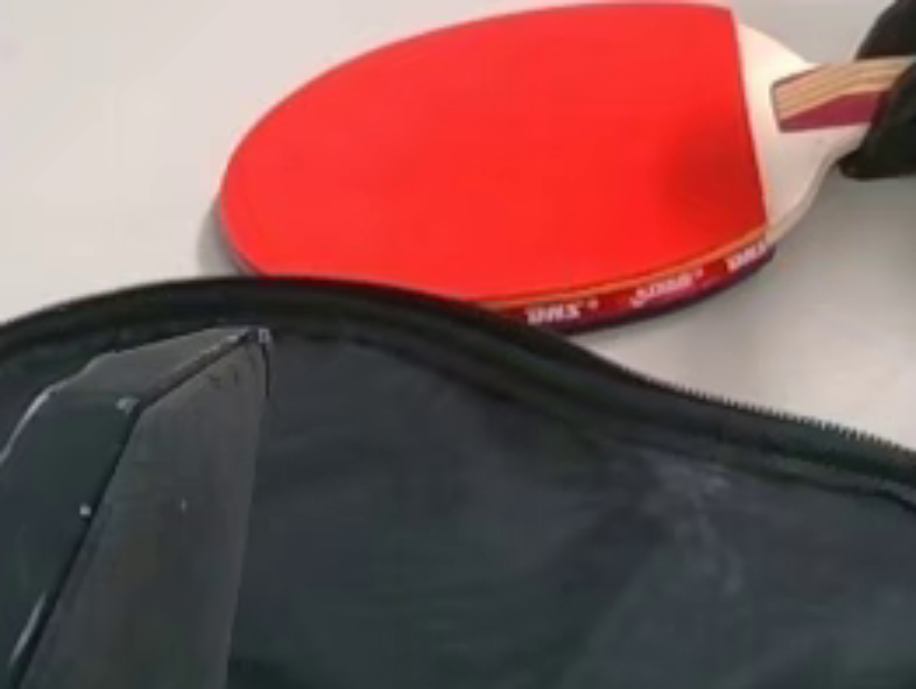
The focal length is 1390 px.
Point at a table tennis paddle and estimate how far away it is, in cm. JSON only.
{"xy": [568, 166], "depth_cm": 37.3}
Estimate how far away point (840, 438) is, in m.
0.26
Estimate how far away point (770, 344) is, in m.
0.32
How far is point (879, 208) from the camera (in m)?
0.35
